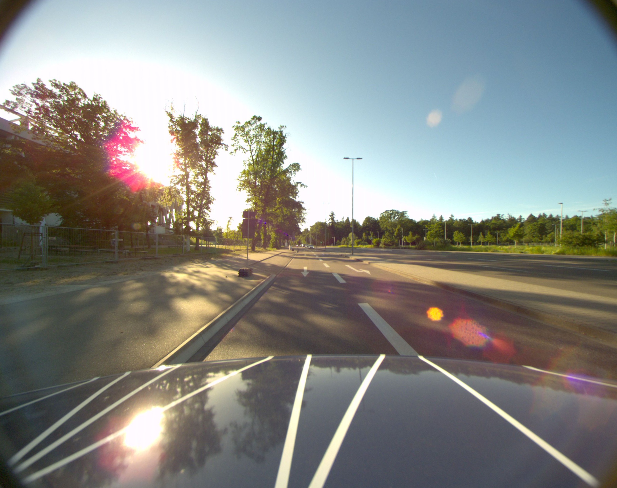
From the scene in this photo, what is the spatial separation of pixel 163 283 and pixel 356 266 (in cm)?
1100

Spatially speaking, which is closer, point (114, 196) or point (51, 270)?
point (51, 270)

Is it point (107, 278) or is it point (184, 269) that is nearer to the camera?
point (107, 278)

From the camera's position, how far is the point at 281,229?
61115mm

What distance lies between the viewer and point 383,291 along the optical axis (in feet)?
23.9

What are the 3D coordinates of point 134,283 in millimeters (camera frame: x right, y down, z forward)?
(-6733, 1407, 8333)

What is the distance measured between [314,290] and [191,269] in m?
8.55

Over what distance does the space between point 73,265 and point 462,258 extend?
2895 centimetres

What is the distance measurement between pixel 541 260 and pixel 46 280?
29.7 meters

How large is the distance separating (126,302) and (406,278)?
981 centimetres

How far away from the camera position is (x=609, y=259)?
650 inches

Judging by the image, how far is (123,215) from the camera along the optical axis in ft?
88.9

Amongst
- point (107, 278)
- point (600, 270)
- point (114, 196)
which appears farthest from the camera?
point (114, 196)

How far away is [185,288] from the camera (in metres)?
7.52

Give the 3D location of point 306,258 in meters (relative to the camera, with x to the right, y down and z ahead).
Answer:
(-0.35, 1.39, 24.34)

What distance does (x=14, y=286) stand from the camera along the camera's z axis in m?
7.08

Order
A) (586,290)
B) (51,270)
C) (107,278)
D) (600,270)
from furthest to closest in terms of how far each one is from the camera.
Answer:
1. (600,270)
2. (51,270)
3. (107,278)
4. (586,290)

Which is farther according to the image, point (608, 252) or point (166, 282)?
point (608, 252)

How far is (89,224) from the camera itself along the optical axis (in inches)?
1042

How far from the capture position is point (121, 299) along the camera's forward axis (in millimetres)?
5945

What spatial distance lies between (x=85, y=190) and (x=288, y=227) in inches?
1644

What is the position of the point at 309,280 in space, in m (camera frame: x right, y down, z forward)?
(-0.01, 1.57, 10.14)

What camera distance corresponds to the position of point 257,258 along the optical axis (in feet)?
73.5
